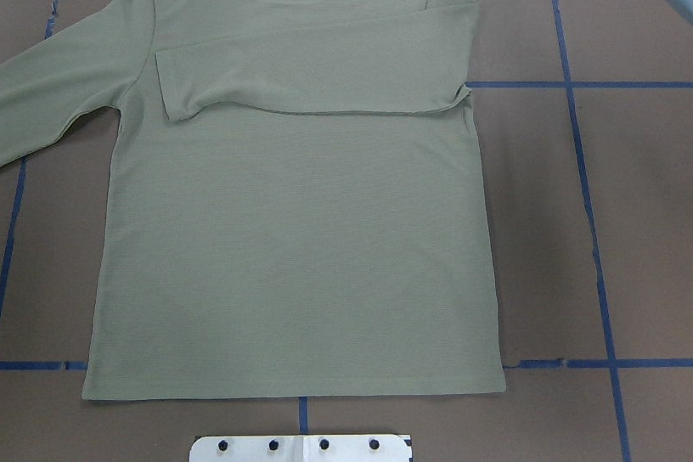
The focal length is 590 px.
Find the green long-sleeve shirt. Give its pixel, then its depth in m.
(290, 191), 0.834 m
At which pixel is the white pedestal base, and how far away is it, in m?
(204, 448), 0.709 m
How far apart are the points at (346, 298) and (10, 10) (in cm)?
68.6
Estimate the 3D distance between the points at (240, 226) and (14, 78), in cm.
41.6
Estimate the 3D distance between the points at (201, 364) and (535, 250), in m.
0.469
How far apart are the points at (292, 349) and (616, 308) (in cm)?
43.2
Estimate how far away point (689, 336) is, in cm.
77.2
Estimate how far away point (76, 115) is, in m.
0.862
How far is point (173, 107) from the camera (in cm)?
86.6
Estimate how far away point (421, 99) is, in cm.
87.9
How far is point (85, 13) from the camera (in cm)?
93.3
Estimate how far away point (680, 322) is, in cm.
78.6
